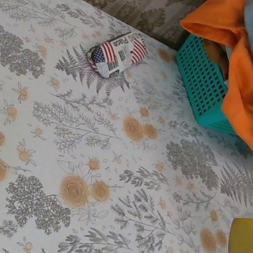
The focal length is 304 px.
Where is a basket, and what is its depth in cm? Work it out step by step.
Pixel: (198, 83)
Endpoints: (188, 35), (220, 131)
Span in the image = √((220 - 188)² + (131 - 35)²) = 101 px
Actual span ≈ 22.0 cm
Depth = focal length · actual span / span in the image = 304 · 22.0 / 101 = 66.2 cm
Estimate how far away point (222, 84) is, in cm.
57.4
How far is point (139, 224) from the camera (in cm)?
42.2
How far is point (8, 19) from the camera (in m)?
0.452
